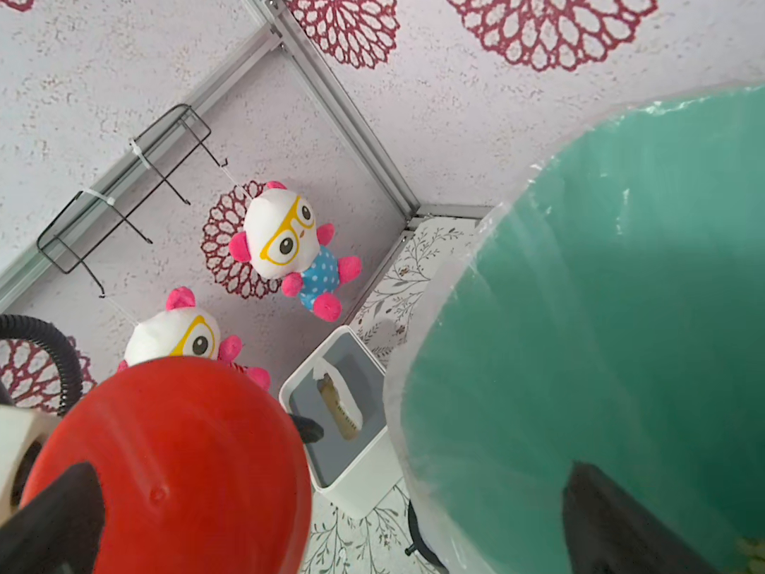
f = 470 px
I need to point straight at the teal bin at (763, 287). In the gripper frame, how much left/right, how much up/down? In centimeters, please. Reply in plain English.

To center the teal bin at (763, 287) on the tool axis, the gripper moves 22 cm right and 5 cm down.

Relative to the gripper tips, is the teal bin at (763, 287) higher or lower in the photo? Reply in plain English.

The teal bin at (763, 287) is higher in the photo.

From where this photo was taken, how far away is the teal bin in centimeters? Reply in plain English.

The estimated depth of the teal bin from the camera is 24 cm.

